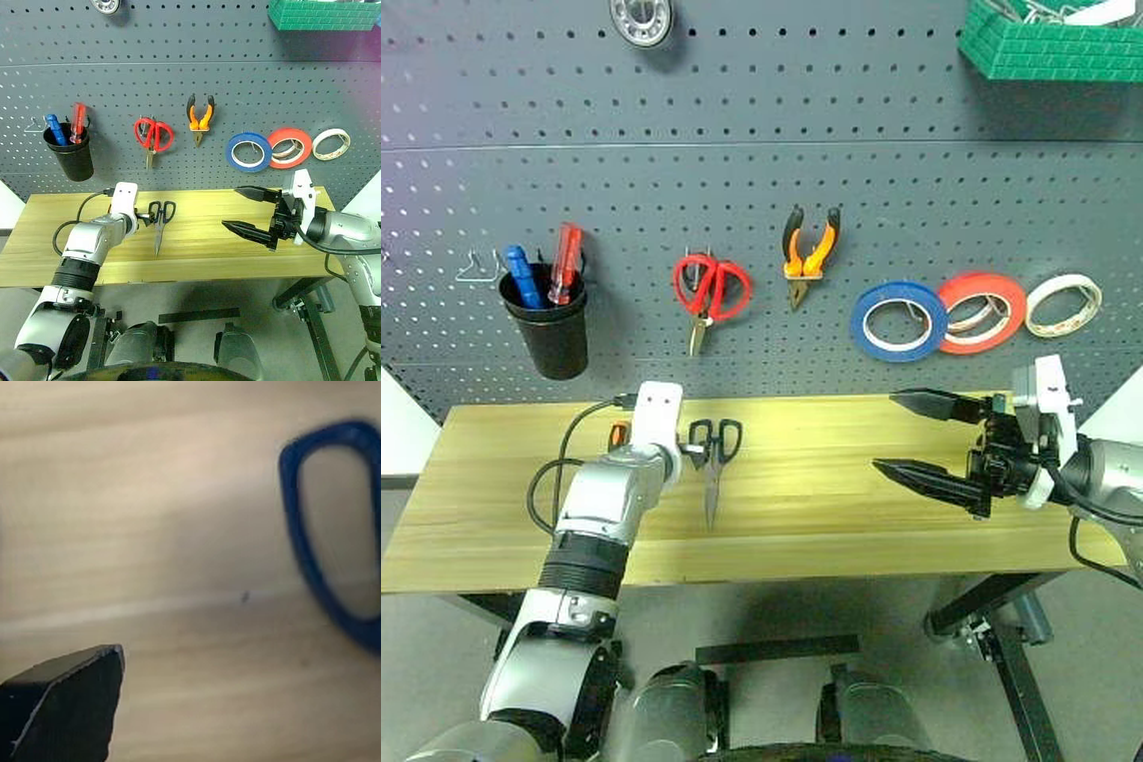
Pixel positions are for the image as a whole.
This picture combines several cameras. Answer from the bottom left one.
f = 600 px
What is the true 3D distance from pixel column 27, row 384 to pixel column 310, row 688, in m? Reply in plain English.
Pixel column 27, row 384 and pixel column 310, row 688 sit about 0.148 meters from each other.
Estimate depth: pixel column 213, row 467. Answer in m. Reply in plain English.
Along the camera's viewing axis, pixel column 213, row 467 is 0.207 meters out.
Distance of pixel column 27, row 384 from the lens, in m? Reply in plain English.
The z-distance from the camera to pixel column 27, row 384 is 0.227 meters.
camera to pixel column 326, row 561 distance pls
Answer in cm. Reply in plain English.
Pixel column 326, row 561 sits 19.1 centimeters from the camera.
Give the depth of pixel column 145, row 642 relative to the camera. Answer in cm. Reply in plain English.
The distance from the camera to pixel column 145, row 642 is 19.1 centimeters.
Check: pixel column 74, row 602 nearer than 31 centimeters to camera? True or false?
True.
